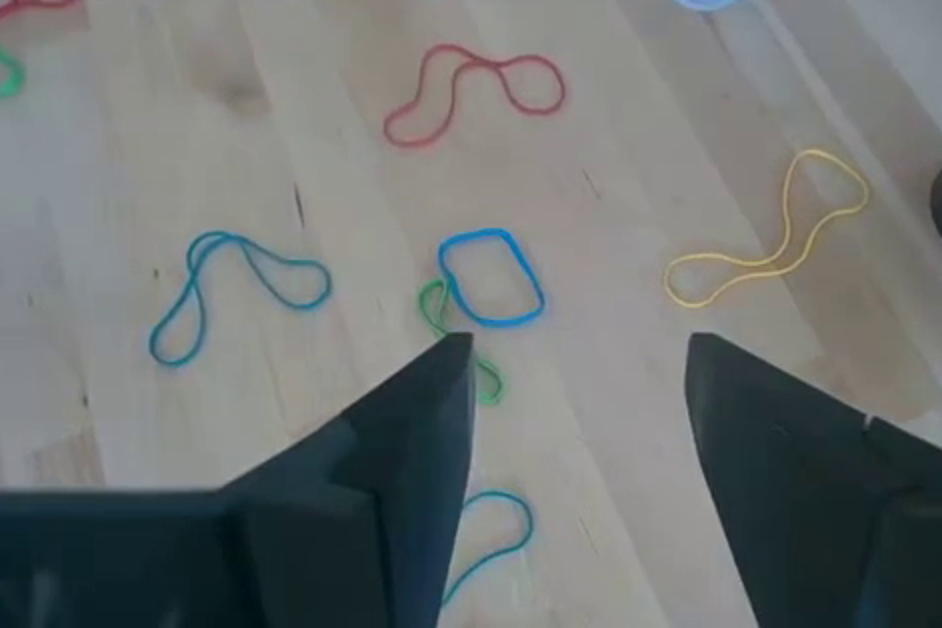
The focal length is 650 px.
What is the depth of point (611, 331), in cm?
35.8
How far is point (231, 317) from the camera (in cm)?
35.8
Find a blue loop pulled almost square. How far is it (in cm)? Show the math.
Location: (481, 235)
Edges: (467, 233), (514, 327)
Span in pixels = sqrt((514 - 467)^2 + (327 - 233)^2) = 105 px
Real span: about 6.2 cm
Distance from the camera = focal length * real span / span in pixels = 650 * 6.2 / 105 = 38.4 cm
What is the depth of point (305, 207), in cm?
38.1
